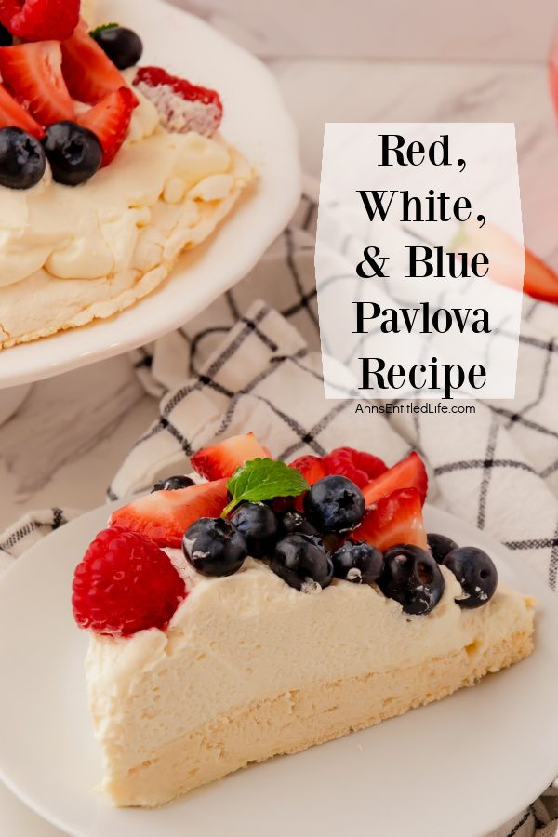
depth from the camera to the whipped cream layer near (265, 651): 409 mm
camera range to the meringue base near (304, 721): 417 mm
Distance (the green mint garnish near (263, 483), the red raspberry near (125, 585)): 44 mm
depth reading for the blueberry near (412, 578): 411 mm
